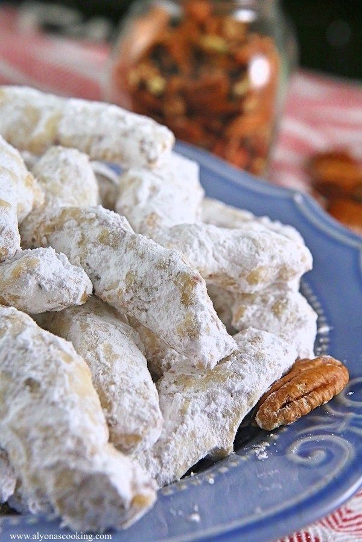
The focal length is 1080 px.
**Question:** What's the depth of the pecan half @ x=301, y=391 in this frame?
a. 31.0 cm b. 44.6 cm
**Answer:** a

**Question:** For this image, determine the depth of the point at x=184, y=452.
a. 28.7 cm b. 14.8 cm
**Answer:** a

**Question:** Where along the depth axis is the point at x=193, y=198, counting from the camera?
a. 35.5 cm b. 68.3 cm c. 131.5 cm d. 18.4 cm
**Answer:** a

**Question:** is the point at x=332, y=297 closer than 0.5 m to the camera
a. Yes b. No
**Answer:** a

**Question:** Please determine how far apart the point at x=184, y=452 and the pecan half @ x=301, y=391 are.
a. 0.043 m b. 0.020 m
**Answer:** a

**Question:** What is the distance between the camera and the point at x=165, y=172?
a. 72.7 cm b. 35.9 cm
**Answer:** b

